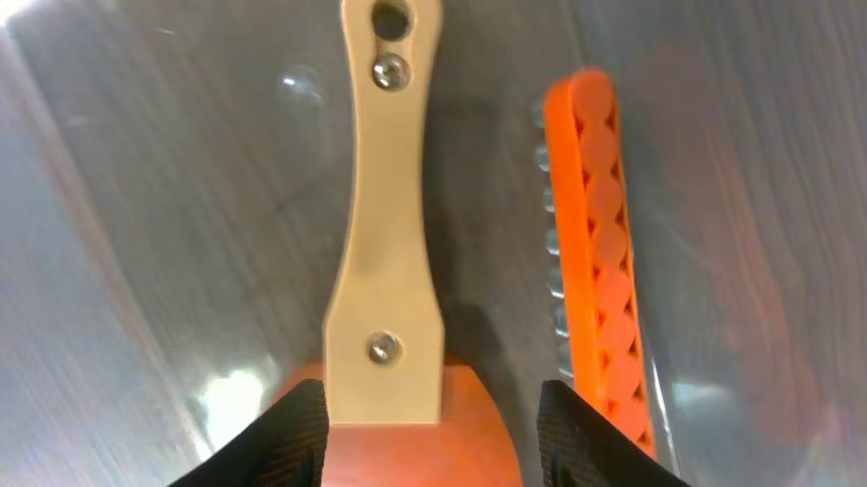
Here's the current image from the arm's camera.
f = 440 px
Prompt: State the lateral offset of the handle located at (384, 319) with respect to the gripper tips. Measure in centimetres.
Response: 1.3 cm to the left

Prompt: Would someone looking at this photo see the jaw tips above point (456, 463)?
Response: yes

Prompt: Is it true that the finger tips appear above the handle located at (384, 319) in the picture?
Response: no

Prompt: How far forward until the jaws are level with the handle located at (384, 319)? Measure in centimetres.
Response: 3.3 cm

